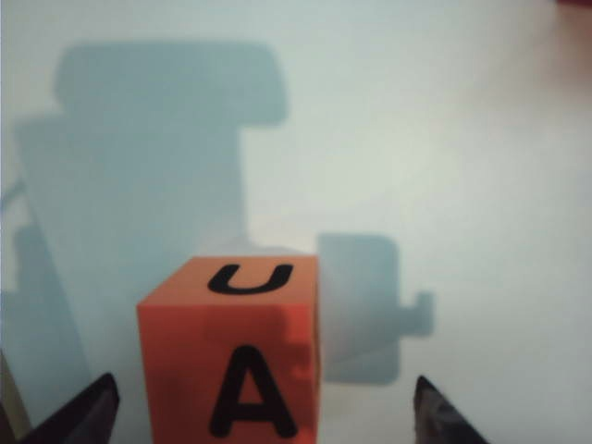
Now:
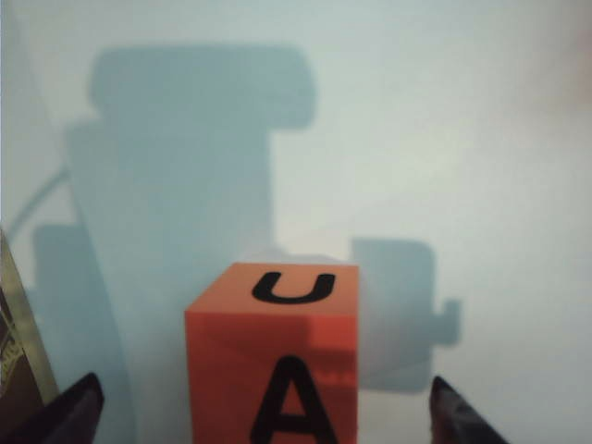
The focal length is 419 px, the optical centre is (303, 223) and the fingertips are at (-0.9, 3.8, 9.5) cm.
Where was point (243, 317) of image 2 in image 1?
[197, 309]
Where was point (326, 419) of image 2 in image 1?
[283, 405]
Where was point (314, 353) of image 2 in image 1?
[270, 342]
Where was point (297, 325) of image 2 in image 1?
[251, 315]
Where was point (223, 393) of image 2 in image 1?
[179, 385]
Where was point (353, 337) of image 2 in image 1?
[310, 325]
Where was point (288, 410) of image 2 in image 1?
[245, 398]
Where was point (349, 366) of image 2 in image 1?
[305, 353]
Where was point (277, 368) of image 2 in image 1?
[232, 358]
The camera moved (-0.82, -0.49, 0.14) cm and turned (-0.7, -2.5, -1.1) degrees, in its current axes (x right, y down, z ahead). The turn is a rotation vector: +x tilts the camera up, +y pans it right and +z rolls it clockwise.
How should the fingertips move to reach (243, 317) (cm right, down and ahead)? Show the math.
Same point in image 1: (197, 309)
Lens distortion: small
Corrected for the turn = (197, 309) rotated by (0.7, 2.5, 1.1) degrees = (215, 301)
Parallax in x = 215 - 243 = -28 px
Pixels from centre = 215 - 303 = -88 px
Depth = (focal length · move right - pixels from centre · move ahead) / parallax = (419 · (-0.82) - (-88) · 0.14) / (-28) = (-343.58 - (-12.32)) / (-28) = -331.26 / (-28) = 11.8 cm
Right of the camera = (x - centre x) · depth / focal length = (243 - 303) · 11.8 / 419 = -1.7 cm
Down from the camera = (y - centre y) · depth / focal length = (317 - 223) · 11.8 / 419 = 2.6 cm
From the fingertips = (right, down, depth) - fingertips = (-1.7, 2.6, 11.8) - (-0.9, 3.8, 9.5) = (-0.8, -1.2, 2.3) cm
Between the fingers? no
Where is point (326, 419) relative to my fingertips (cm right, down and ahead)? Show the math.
Same point in image 1: (283, 405)
Lens distortion: small
Corrected for the turn = (283, 405) rotated by (0.7, 2.5, 1.1) degrees = (298, 398)
Parallax in x = 298 - 326 = -28 px
Pixels from centre = 298 - 303 = -5 px
Depth = (focal length · move right - pixels from centre · move ahead) / parallax = (419 · (-0.82) - (-5) · 0.14) / (-28) = (-343.58 - (-0.7)) / (-28) = -342.88 / (-28) = 12.2 cm
Right of the camera = (x - centre x) · depth / focal length = (326 - 303) · 12.2 / 419 = 0.7 cm
Down from the camera = (y - centre y) · depth / focal length = (419 - 223) · 12.2 / 419 = 5.7 cm
From the fingertips = (right, down, depth) - fingertips = (0.7, 5.7, 12.2) - (-0.9, 3.8, 9.5) = (1.6, 1.9, 2.7) cm
Between the fingers? no
